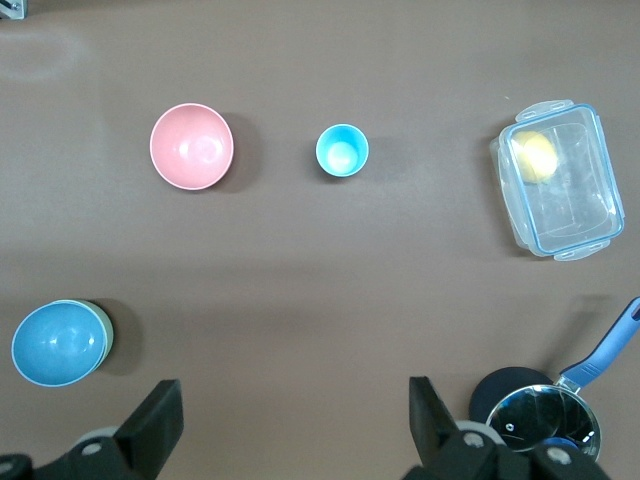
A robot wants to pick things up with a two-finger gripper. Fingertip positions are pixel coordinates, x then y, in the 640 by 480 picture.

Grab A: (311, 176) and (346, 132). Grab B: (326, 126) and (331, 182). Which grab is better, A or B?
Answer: B

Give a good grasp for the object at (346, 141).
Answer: [[314, 156], [369, 153]]

